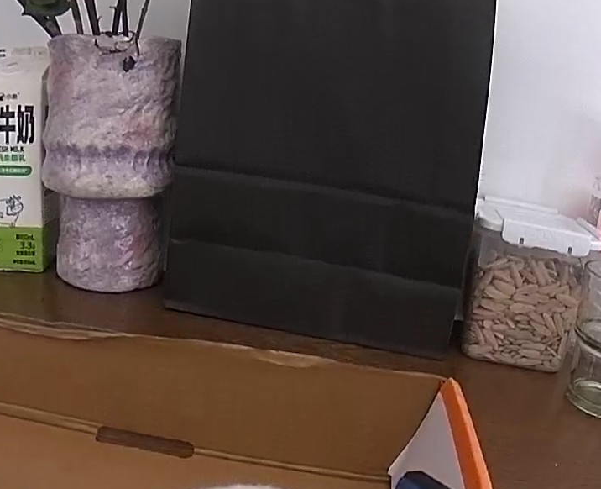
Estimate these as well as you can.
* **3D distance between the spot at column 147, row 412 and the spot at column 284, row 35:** 32.2 cm
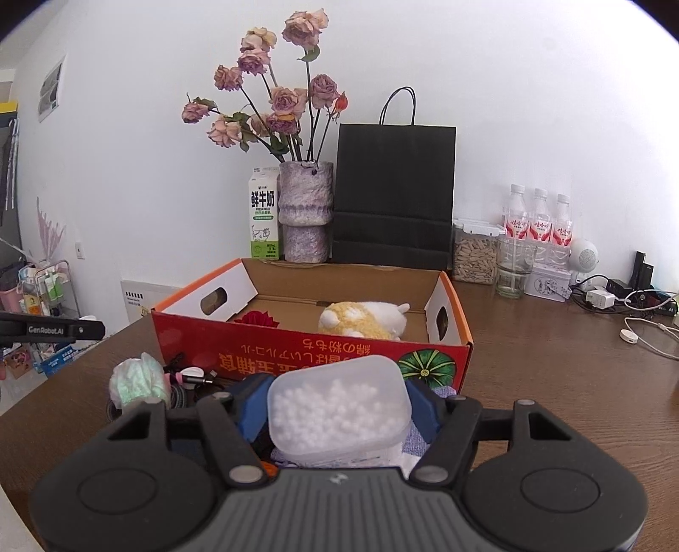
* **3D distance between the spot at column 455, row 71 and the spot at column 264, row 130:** 49.0 cm
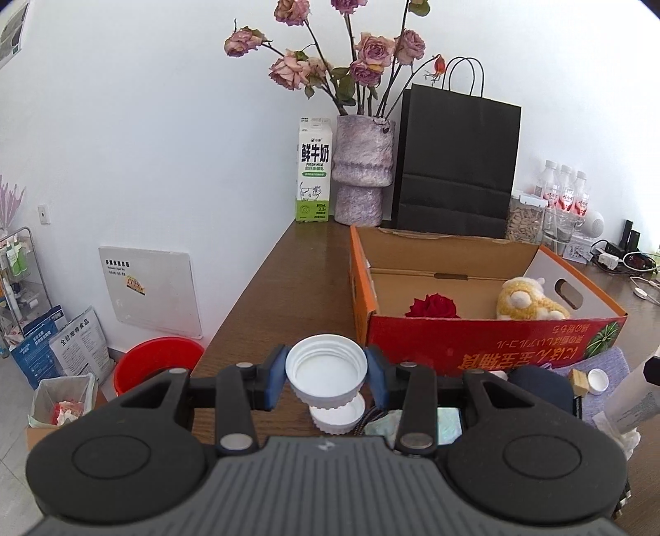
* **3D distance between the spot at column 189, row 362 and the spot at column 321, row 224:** 68.7 cm
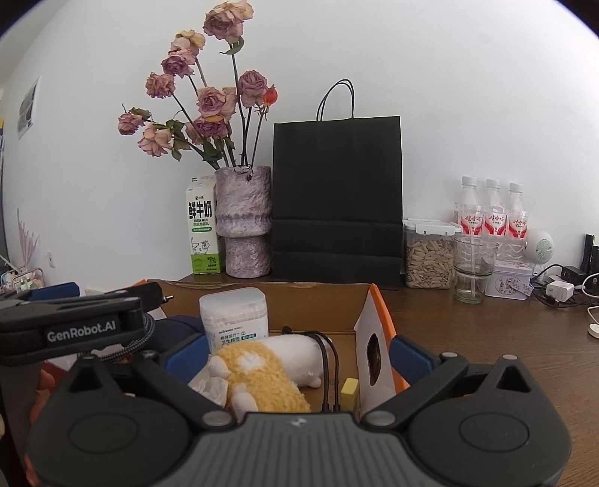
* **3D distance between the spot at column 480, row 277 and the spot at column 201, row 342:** 47.5 cm
